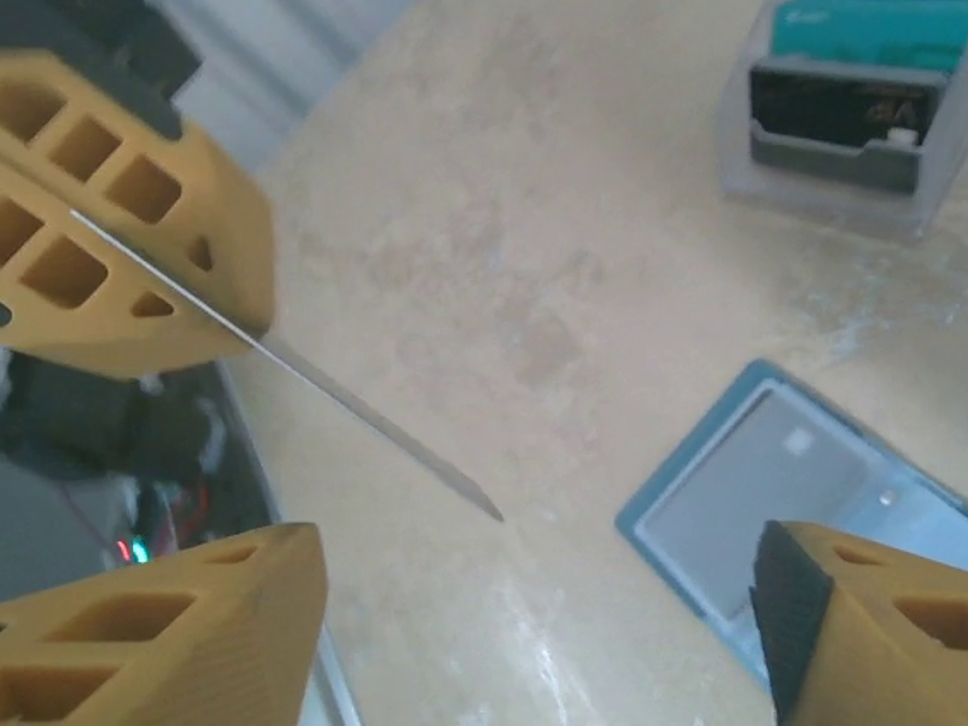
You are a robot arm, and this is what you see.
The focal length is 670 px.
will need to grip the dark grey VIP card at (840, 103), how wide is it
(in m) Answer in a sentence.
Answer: To fit around the dark grey VIP card at (840, 103), the fingers should spread 0.04 metres.
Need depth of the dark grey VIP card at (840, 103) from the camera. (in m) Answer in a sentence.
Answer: The distance from the camera to the dark grey VIP card at (840, 103) is 0.31 metres.
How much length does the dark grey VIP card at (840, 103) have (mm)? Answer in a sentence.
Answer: The actual length of the dark grey VIP card at (840, 103) is close to 84 millimetres.
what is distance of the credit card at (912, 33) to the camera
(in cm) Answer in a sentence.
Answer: Along the camera's viewing axis, the credit card at (912, 33) is 29 centimetres out.
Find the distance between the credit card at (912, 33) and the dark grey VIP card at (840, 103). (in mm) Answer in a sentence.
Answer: The distance from the credit card at (912, 33) to the dark grey VIP card at (840, 103) is 40 millimetres.
